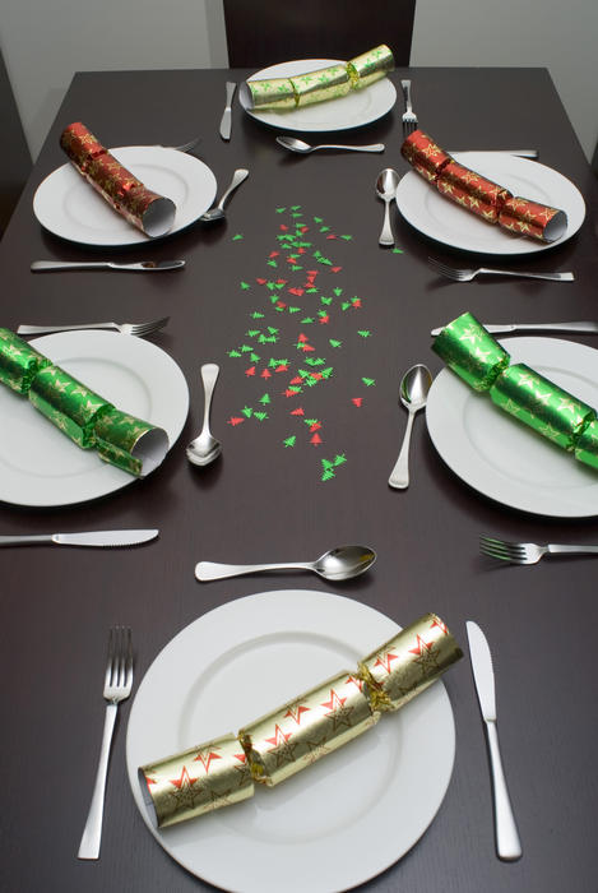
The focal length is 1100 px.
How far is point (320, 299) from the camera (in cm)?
132.3
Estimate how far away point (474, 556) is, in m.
1.029
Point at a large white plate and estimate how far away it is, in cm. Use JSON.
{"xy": [320, 797], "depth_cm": 86.3}
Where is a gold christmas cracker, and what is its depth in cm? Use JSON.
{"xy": [299, 726], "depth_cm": 86.9}
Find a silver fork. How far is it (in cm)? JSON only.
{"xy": [114, 698], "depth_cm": 93.4}
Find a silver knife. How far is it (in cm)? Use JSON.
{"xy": [496, 763], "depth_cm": 88.6}
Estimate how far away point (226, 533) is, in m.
1.057
